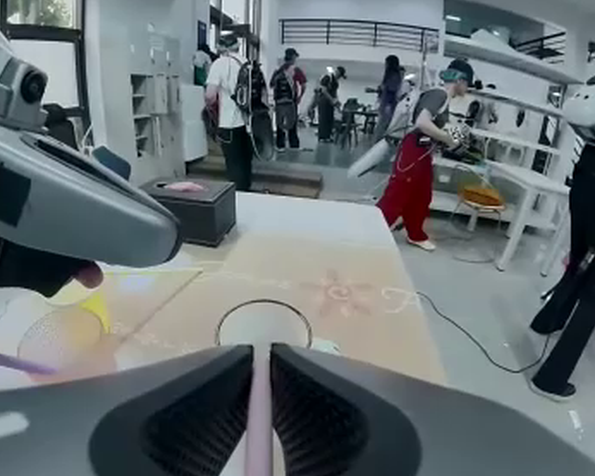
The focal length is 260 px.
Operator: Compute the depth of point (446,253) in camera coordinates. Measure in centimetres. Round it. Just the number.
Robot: 208
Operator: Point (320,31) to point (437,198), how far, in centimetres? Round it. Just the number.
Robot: 360
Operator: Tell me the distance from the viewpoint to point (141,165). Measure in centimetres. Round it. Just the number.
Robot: 252
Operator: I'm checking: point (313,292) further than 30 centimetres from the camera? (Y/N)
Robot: Y
